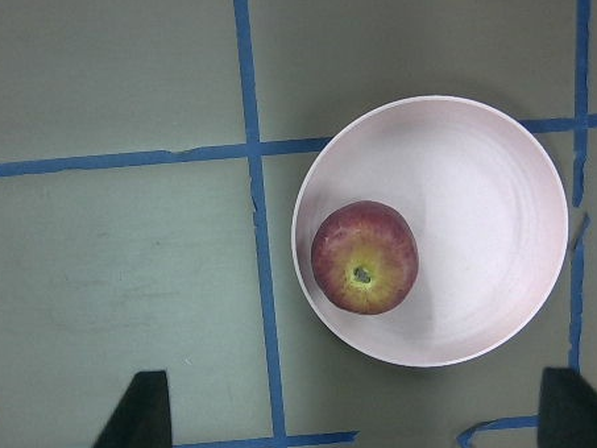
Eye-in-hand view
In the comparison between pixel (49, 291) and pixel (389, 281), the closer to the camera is pixel (389, 281).
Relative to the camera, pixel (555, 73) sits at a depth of 0.440m.
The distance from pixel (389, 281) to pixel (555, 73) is 0.197m.
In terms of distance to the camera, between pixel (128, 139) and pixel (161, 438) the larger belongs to pixel (128, 139).
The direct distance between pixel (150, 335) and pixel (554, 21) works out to 0.376m.
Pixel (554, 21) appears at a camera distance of 0.432m.
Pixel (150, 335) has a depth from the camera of 0.480m.
